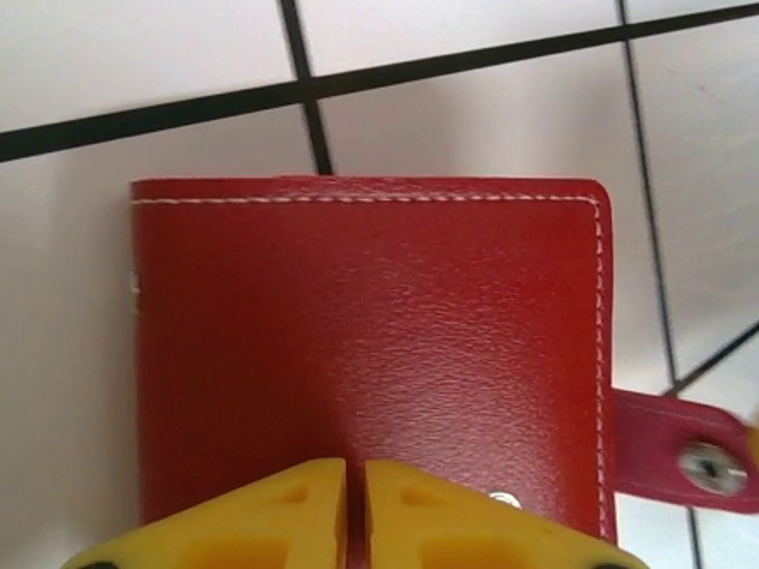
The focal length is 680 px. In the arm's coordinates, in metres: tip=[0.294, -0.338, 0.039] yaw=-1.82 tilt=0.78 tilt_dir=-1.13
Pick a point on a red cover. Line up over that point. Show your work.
Red cover: pixel (420, 324)
Where the gripper would land: (257, 444)
Offset right in the picture ≈ 0.011 m
Offset up in the picture ≈ 0.022 m
Picture right, in the arm's axes = (cos(yaw), sin(yaw)) = (cos(-1.82), sin(-1.82)) = (-0.247, -0.969)
Picture up, in the arm's axes = (-sin(yaw), cos(yaw)) = (0.969, -0.247)
Move = offset right * picture right + offset up * picture up = 0.011 * (-0.247, -0.969) + 0.022 * (0.969, -0.247) = (0.019, -0.016) m
Goal = tip + move = (0.294, -0.338) + (0.019, -0.016) = (0.313, -0.354) m
Distance to move = sqrt(0.019^2 + (-0.016)^2) = 0.025 m
Already lined up (within 0.02 m)? 0.025 >= 0.02, so no
